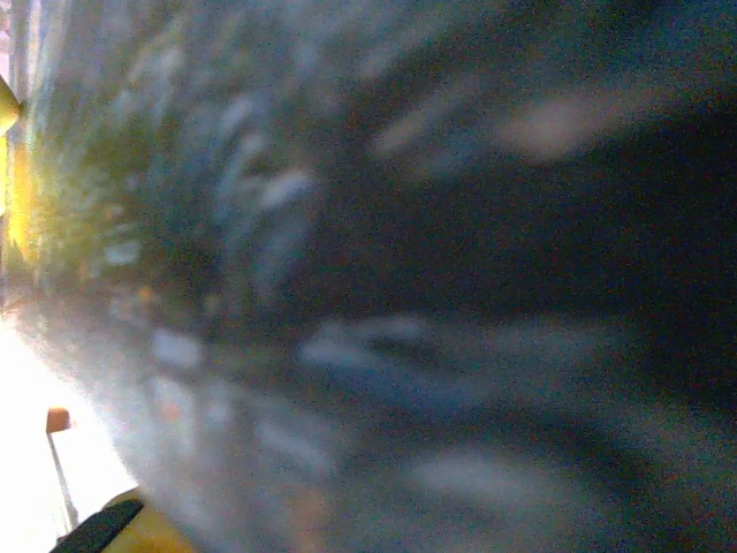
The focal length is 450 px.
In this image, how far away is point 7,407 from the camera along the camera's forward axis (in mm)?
560

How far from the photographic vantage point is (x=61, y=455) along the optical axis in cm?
46.1

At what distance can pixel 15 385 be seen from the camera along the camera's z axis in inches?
21.97
